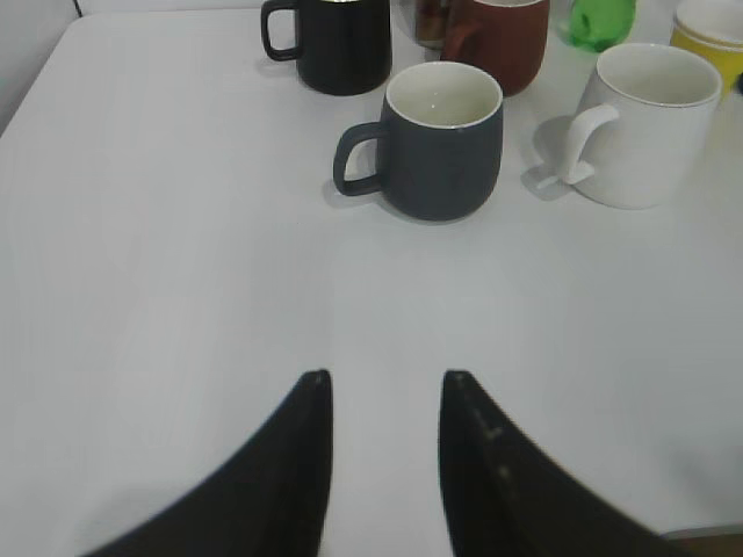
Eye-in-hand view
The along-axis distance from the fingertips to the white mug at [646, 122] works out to 10.8 in.
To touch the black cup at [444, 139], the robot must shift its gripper 1.6 in right, 0.6 in up and 10.1 in forward.
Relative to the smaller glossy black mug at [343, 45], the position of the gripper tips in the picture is lower.
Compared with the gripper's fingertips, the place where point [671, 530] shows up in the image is lower.
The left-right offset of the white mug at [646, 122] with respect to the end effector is 6.7 in right.
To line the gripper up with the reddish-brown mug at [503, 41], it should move 4.1 in right and 2.8 in up.
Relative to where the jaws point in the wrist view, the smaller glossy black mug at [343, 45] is 2.6 in up.
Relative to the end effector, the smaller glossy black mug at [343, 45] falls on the left.
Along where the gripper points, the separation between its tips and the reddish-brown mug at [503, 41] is 16.0 in.
